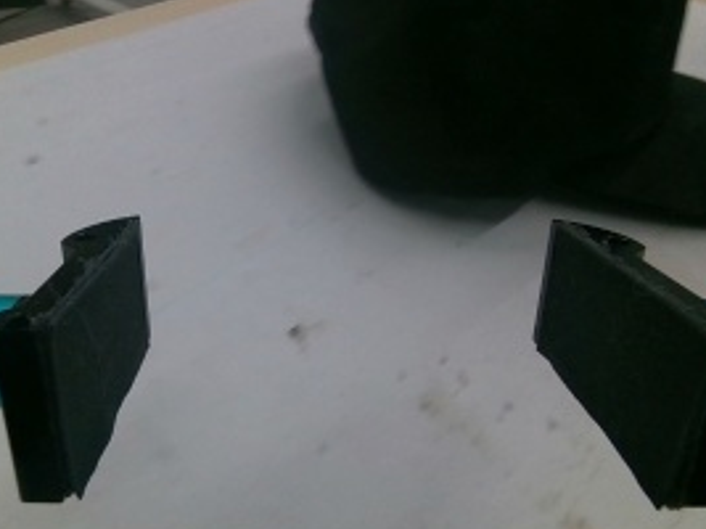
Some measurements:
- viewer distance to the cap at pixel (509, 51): 0.220 meters
